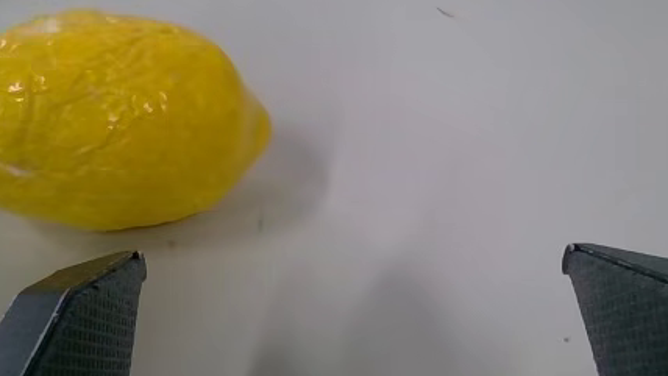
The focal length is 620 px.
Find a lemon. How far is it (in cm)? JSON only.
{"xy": [99, 119], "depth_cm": 13.0}
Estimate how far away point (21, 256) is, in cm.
15.2
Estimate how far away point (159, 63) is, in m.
0.135
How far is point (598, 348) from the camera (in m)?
0.093
